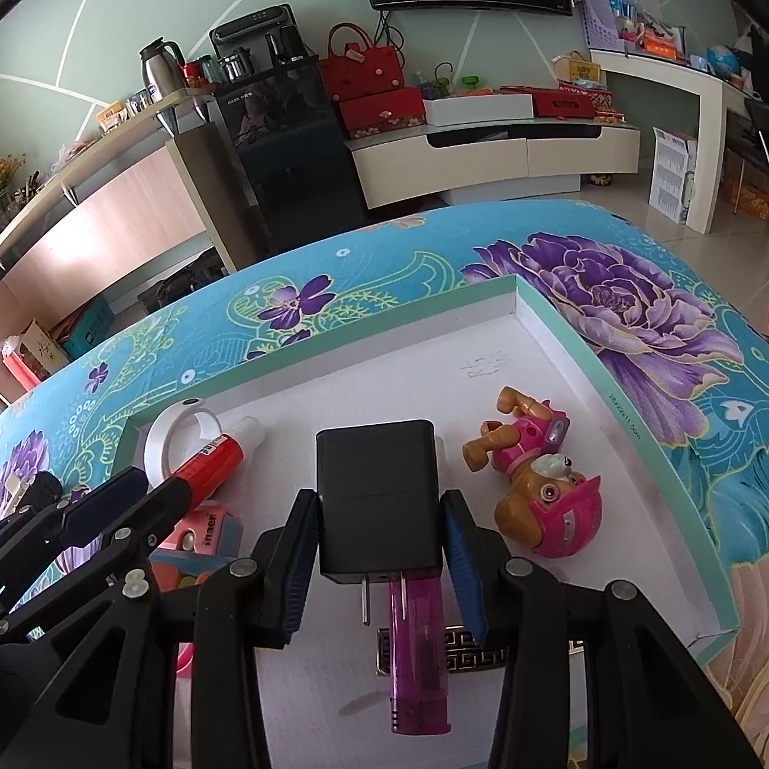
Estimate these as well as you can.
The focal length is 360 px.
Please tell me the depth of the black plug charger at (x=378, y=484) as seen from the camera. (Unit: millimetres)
Approx. 112 millimetres
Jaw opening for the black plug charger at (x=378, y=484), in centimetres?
Approx. 3.7 centimetres
